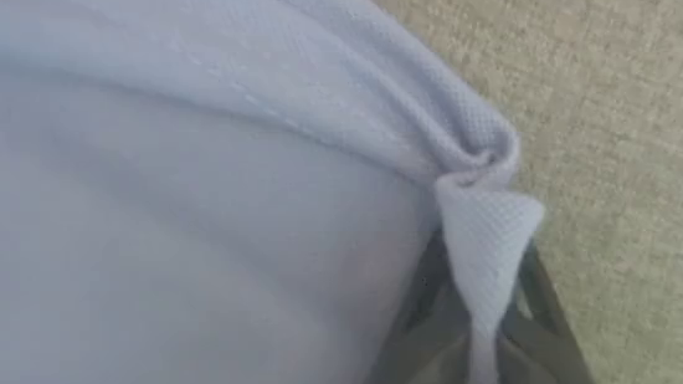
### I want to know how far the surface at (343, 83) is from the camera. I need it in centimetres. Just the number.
11.4

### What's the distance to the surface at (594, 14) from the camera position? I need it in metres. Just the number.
0.113

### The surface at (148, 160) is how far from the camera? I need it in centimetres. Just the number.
12.1

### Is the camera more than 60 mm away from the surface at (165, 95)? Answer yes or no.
Yes

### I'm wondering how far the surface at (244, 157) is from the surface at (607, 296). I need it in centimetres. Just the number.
7.3

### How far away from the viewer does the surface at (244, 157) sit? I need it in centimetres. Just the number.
11.9

